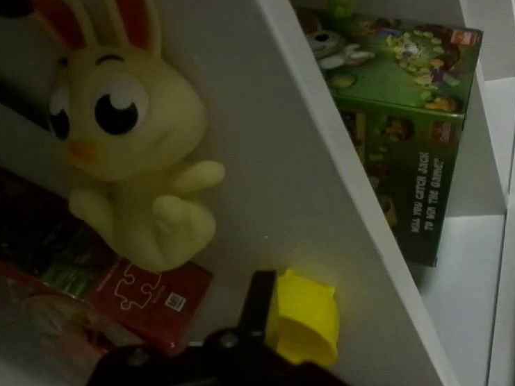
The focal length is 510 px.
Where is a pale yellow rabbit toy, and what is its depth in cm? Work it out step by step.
Position in the image: (144, 124)
Endpoints: (50, 129), (198, 94)
Apparent size = √((198 - 50)² + (129 - 94)²) = 152 px
True size ≈ 5.4 cm
Depth = focal length × true size / apparent size = 510 × 5.4 / 152 = 18.1 cm
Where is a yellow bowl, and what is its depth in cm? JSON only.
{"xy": [307, 312], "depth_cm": 26.5}
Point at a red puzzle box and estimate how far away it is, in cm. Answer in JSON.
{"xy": [151, 298], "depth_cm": 29.6}
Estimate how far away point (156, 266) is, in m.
0.223
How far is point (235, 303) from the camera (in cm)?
33.7
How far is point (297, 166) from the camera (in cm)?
22.1
